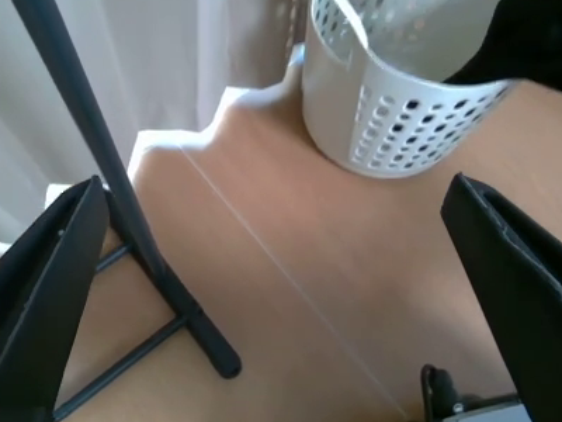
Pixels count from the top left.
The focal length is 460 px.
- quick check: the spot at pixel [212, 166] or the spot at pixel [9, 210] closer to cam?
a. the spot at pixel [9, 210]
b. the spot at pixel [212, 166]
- a
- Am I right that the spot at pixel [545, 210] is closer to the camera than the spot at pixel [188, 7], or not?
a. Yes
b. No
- b
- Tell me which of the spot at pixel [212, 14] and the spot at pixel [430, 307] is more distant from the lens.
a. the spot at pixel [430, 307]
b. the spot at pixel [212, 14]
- a
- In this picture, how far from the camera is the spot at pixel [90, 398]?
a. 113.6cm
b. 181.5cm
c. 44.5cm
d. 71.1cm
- d
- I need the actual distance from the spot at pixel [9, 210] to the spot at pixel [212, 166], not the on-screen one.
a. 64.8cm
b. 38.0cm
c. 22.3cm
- b
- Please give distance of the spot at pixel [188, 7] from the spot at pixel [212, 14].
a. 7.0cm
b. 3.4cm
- a
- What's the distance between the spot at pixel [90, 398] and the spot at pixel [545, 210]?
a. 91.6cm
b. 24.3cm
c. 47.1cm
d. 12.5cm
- a
